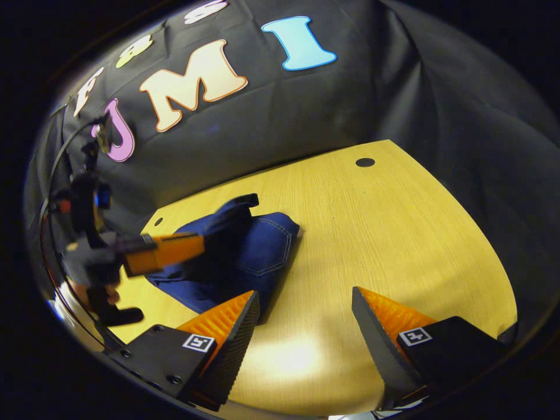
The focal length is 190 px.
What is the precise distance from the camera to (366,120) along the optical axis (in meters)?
0.52

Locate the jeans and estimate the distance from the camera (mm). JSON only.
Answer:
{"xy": [244, 257], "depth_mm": 308}

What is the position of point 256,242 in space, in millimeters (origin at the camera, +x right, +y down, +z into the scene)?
(-42, 63, 321)

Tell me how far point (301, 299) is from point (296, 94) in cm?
59.6

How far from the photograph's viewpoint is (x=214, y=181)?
0.70 meters

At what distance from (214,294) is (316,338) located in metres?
0.18

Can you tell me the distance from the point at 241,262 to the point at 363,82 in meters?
0.66

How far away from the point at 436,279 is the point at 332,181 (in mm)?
353

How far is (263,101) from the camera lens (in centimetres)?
49.1

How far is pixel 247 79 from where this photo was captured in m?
0.44

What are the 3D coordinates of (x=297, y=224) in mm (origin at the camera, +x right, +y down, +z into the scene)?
(33, 33, 361)

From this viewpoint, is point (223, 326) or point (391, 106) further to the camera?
point (391, 106)

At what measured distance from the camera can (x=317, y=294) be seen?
25.2 cm

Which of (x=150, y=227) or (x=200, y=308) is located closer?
(x=200, y=308)

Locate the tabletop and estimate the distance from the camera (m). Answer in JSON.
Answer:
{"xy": [396, 245], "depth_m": 0.255}

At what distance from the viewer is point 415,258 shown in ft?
0.73

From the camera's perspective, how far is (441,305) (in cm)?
14.6

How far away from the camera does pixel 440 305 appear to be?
147 millimetres
